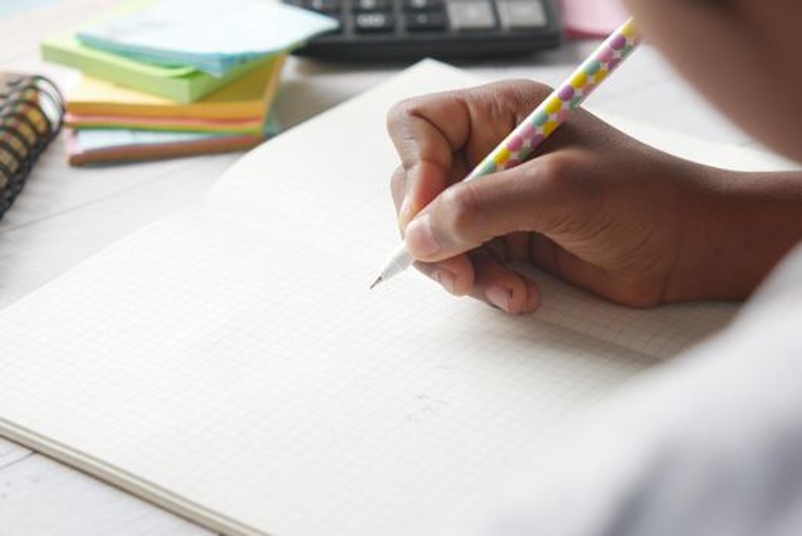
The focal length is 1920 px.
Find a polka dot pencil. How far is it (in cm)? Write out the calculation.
Pixel: (542, 120)
Edges: (371, 285), (634, 31)
Span in pixels = sqrt((634 - 371)**2 + (285 - 31)**2) = 366 px
Real span ~ 11.5 cm
Depth = focal length * real span / span in pixels = 1920 * 11.5 / 366 = 60.3 cm
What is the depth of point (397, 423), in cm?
55.2
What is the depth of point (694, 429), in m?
0.376
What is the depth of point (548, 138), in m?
0.613
